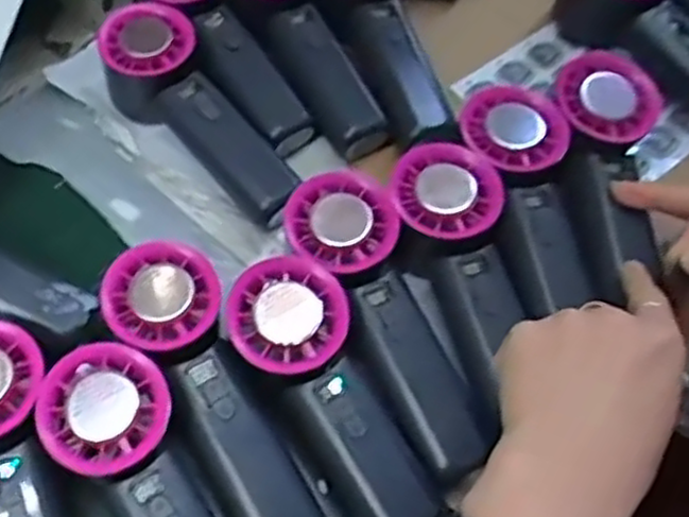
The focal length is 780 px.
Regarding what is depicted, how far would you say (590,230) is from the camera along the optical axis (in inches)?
17.24

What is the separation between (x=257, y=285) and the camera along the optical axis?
38.0 cm

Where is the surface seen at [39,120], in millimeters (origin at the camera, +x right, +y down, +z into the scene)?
(-194, -88, 474)

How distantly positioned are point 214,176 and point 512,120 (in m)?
0.169

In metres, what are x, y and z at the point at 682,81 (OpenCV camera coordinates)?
(0.214, -0.114, 0.530)

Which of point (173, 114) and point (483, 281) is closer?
point (483, 281)

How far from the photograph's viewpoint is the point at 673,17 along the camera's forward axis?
52.7 cm

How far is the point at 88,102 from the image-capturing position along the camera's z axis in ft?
1.576

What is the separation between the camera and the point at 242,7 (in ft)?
1.593

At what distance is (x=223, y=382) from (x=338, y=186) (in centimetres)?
11.8

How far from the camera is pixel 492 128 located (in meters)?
0.436

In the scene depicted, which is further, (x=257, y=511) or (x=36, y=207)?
(x=36, y=207)

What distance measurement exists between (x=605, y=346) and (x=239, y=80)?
0.257m

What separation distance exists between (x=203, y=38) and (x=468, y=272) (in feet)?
0.701

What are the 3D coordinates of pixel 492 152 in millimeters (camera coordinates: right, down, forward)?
(78, -58, 433)

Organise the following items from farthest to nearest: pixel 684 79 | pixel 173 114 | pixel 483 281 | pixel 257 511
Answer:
pixel 684 79 → pixel 173 114 → pixel 483 281 → pixel 257 511

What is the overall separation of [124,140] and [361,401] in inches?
8.81

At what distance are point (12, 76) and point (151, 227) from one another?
0.155 m

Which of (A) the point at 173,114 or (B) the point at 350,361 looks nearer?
(B) the point at 350,361

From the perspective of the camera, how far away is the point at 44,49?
1.657 feet

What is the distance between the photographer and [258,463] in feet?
1.172

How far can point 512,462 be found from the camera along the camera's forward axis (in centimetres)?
31.2

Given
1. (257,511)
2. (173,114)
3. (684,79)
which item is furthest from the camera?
(684,79)
